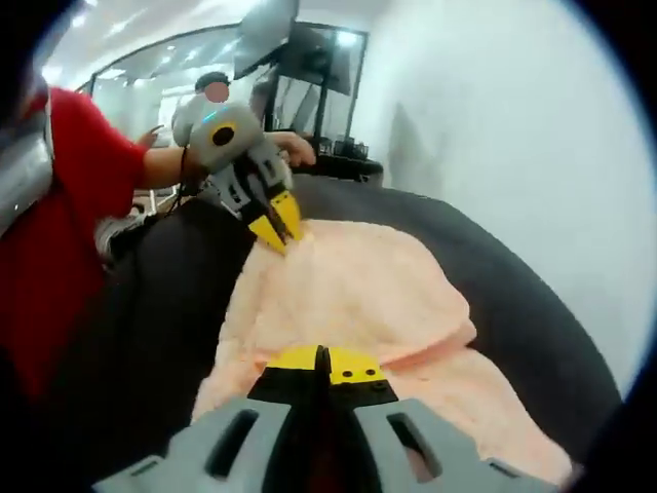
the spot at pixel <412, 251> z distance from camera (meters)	0.226
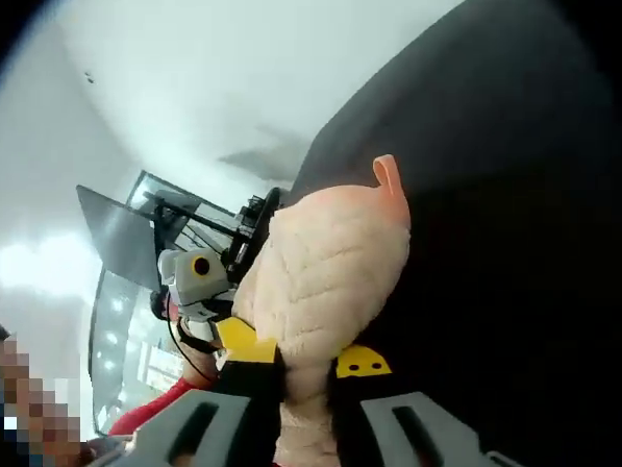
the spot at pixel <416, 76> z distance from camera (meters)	0.269
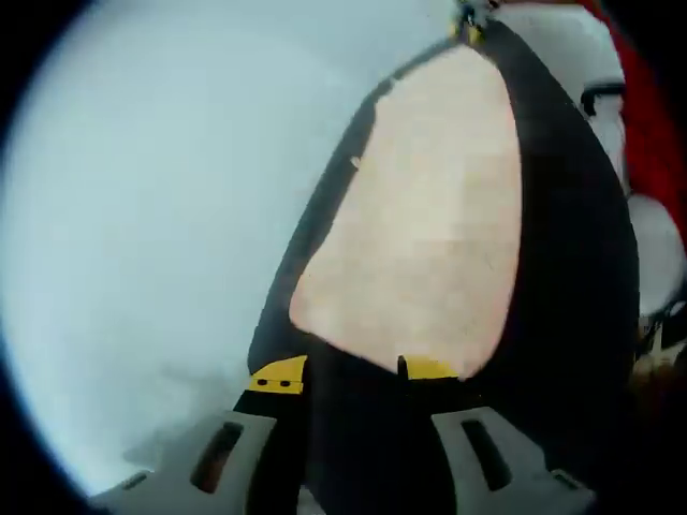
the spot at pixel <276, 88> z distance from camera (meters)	0.626
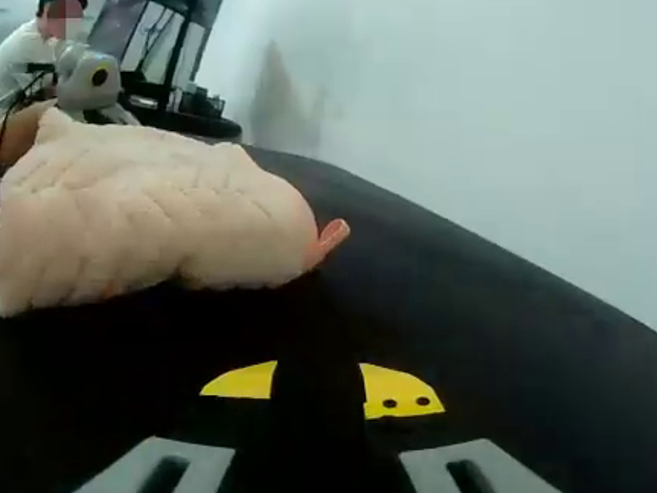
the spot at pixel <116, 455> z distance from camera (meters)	0.067
